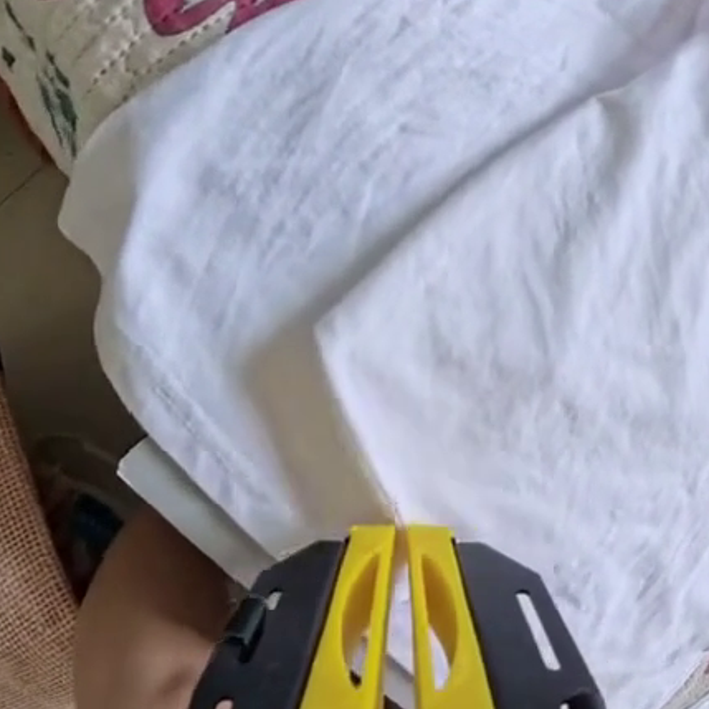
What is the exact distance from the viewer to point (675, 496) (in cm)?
30.2

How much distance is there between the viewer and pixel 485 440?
241 mm

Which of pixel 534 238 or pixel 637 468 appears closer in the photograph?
pixel 534 238

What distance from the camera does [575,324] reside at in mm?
237

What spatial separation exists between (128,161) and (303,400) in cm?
12.9

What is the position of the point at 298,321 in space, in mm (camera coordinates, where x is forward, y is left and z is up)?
(205, 24, 15)

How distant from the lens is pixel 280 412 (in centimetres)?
21.1

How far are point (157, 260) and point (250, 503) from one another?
11.9cm

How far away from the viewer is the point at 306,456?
0.218m

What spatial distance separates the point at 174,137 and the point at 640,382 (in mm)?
278

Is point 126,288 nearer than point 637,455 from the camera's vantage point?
Yes

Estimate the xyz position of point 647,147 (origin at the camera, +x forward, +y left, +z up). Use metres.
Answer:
(0.224, -0.152, 0.127)

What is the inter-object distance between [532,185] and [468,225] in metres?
0.041

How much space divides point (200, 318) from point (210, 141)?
7.3cm

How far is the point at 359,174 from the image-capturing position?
201 mm

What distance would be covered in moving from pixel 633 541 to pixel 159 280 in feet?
1.186

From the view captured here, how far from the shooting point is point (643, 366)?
0.256 meters

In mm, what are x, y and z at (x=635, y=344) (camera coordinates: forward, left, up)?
(251, -165, 16)

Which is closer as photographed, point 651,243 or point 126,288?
point 126,288

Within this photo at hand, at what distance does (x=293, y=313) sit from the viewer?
0.204 m

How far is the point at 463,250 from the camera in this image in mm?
213
